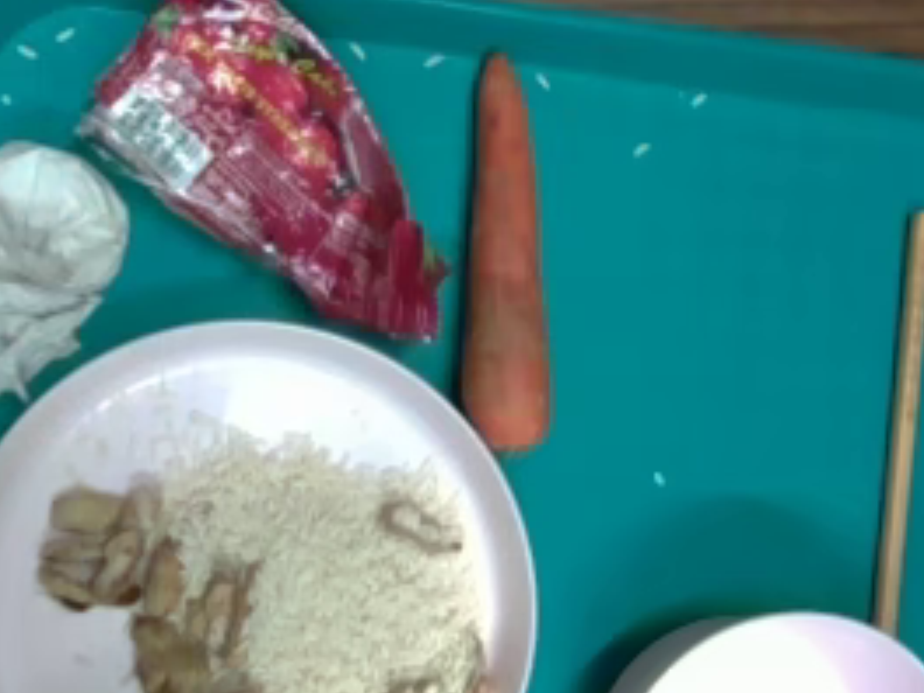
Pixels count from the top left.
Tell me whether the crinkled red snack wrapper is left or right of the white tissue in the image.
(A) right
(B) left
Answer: (A) right
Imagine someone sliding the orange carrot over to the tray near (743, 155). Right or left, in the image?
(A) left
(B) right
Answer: (B) right
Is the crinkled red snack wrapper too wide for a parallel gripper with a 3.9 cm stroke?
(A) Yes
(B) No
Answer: (A) Yes
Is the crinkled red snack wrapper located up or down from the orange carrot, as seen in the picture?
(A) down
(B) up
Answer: (B) up
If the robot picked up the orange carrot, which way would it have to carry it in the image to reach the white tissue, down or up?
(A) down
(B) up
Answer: (B) up
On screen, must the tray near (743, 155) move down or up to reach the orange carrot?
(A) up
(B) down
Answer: (B) down
